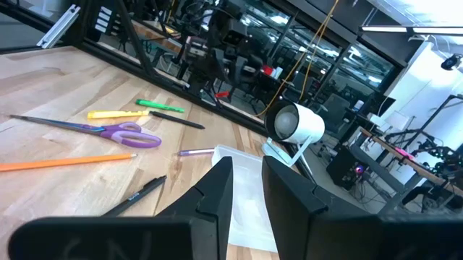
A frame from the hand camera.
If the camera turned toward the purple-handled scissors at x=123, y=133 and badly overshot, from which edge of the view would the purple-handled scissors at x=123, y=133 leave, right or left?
Right
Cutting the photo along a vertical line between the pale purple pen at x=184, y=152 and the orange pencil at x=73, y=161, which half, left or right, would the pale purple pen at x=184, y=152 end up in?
Right
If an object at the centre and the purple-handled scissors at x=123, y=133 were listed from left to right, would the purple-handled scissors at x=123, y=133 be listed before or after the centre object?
Before
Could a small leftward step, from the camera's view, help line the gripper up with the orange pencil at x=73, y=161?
Yes
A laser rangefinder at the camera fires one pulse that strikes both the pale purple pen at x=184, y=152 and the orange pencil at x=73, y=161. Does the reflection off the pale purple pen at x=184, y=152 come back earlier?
No
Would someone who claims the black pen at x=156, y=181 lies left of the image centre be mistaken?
No
